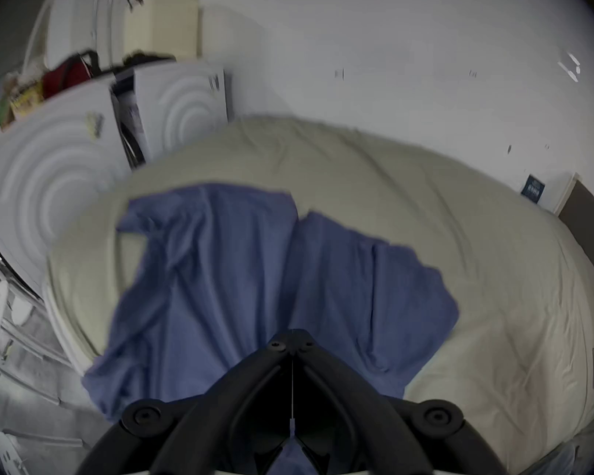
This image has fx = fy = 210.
<question>What depth would a depth sensor at the camera report for the shirt near [228, 262] in centimeters? A rough figure will do. Answer in JSON.</question>
<answer>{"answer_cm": 23}</answer>
<question>Of the surface at [384, 126] and the surface at [459, 258], is the latter farther from the camera? Answer in JSON.</question>
<answer>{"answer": false}</answer>
<question>What's the range from the camera to the surface at [274, 126] in centimeters? A rough figure will do. Answer in JSON.</question>
<answer>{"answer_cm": 54}</answer>
